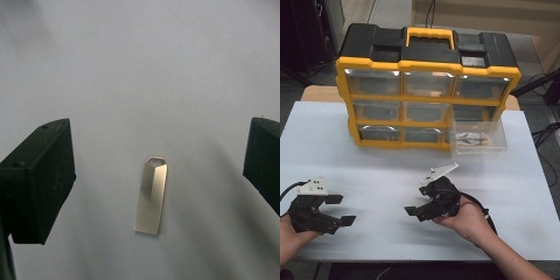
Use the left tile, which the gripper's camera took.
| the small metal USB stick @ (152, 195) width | 1.2 centimeters |
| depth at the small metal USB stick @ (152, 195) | 12.8 centimeters |
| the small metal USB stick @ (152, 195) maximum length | 3.9 centimeters |
